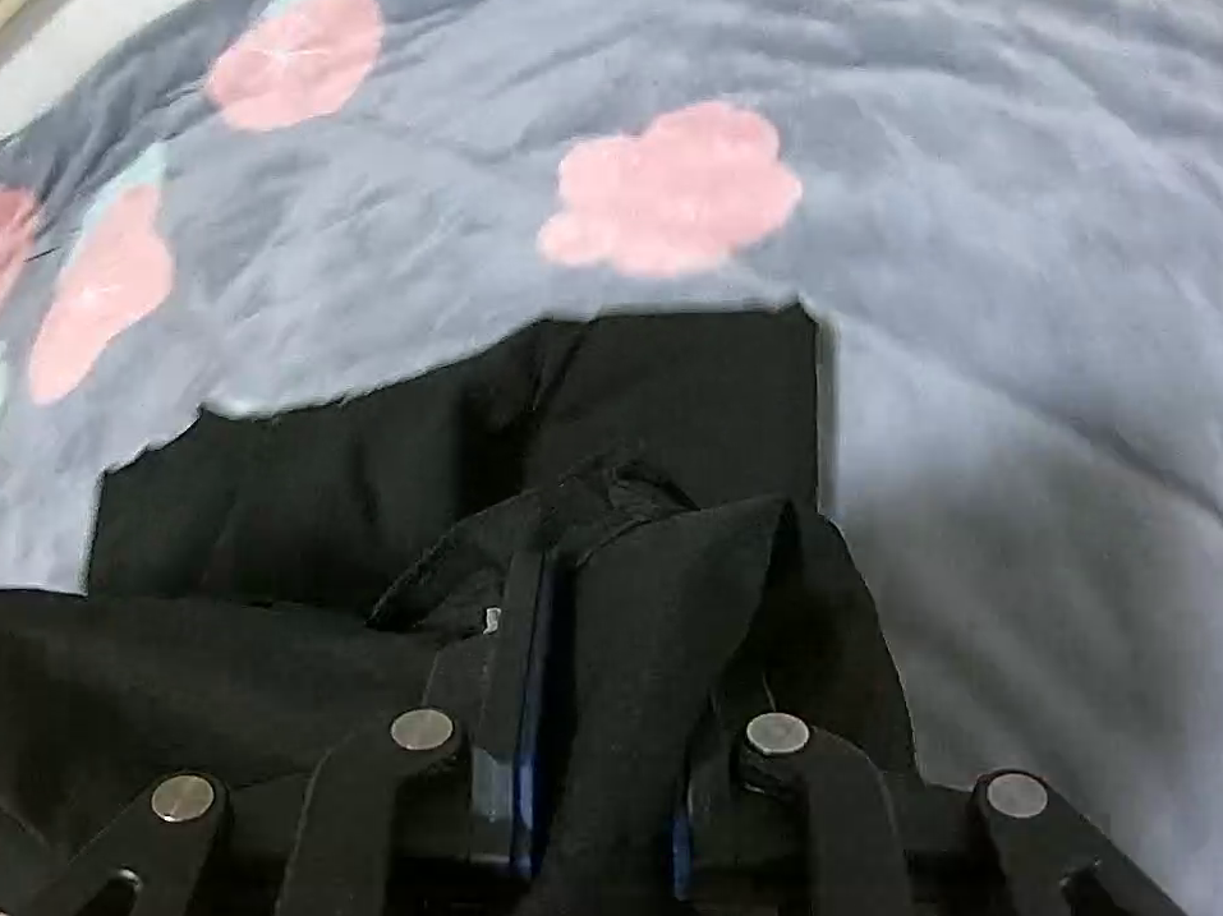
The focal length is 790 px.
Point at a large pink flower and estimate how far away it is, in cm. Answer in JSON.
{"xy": [674, 197], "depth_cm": 42.1}
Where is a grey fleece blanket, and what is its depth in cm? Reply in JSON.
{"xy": [1035, 30], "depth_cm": 36.3}
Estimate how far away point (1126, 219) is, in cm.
30.2
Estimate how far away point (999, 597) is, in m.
0.266
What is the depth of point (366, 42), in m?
0.638
